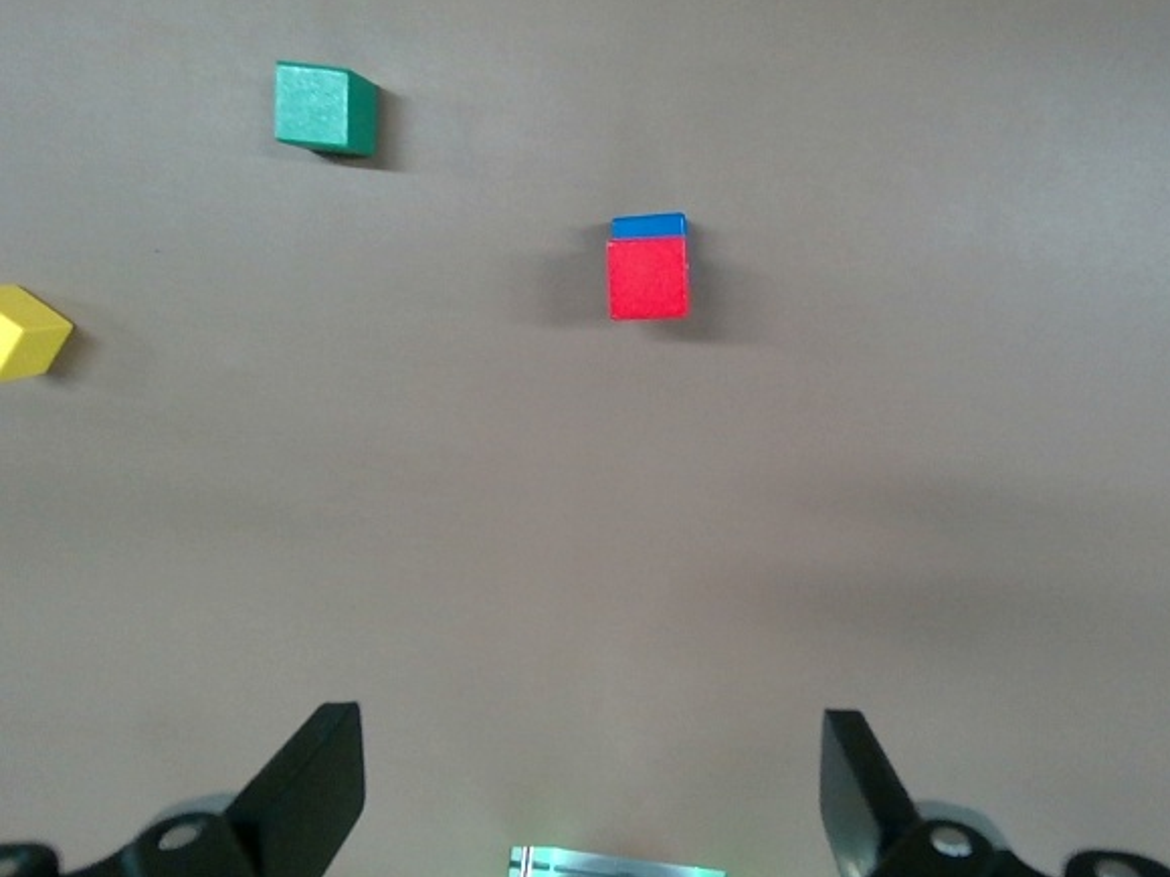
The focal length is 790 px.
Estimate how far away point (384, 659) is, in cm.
65.1
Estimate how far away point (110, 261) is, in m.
0.58
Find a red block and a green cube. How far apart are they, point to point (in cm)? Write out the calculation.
Red block: pixel (643, 267), depth ≈ 49.7 cm
Green cube: pixel (326, 106), depth ≈ 50.1 cm
Difference across the image ≈ 23.1 cm
Depth difference = 50.1 - 49.7 = 0.4 cm
Straight-line distance = sqrt(difference across the image^2 + depth difference^2) = sqrt(23.1^2 + 0.4^2) = 23.1 cm
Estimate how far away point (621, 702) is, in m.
0.66
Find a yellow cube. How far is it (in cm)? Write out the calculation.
Pixel: (33, 330)
Edges: (36, 298), (36, 374)
Size in pixels = 374 - 298 = 76 px
Real size ≈ 5.7 cm
Distance = focal length * real size / size in pixels = 790 * 5.7 / 76 = 59.2 cm
